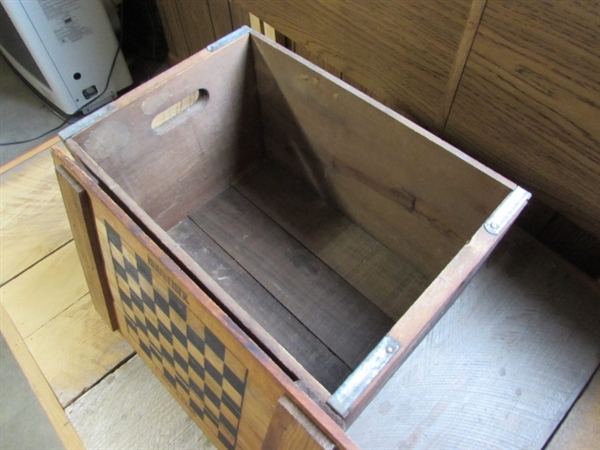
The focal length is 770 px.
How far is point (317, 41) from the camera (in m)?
1.007
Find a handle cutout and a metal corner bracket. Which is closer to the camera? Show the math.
Handle cutout: pixel (179, 108), depth ≈ 119.7 cm
Metal corner bracket: pixel (363, 375), depth ≈ 68.9 cm
Comparison: 68.9 < 119.7
Answer: metal corner bracket
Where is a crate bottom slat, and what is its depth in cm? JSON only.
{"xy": [300, 269], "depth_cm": 97.8}
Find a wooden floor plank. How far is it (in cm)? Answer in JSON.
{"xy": [294, 276], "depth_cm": 97.2}
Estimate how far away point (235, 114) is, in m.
1.017
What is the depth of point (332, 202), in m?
1.032
